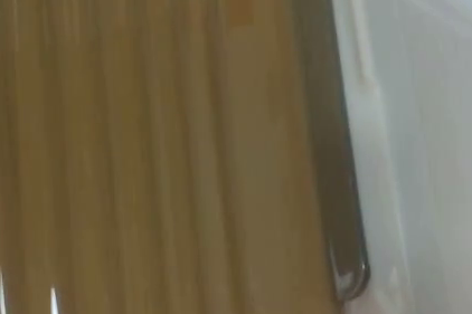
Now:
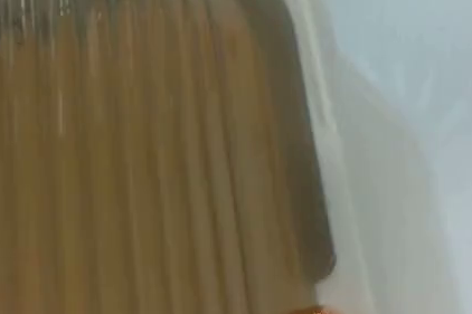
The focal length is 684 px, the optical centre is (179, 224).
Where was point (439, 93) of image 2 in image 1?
out of view
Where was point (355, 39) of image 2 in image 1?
out of view
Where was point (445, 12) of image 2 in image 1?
out of view
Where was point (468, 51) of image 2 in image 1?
out of view
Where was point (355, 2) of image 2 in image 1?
out of view
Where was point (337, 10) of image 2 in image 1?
out of view
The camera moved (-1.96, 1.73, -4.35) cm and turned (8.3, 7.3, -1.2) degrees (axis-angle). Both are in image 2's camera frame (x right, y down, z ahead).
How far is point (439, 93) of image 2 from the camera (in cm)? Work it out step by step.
In image 1: out of view, so can't triangulate
Depth ~ 30.7 cm
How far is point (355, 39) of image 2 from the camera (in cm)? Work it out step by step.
In image 1: out of view, so can't triangulate
Depth ~ 34.0 cm
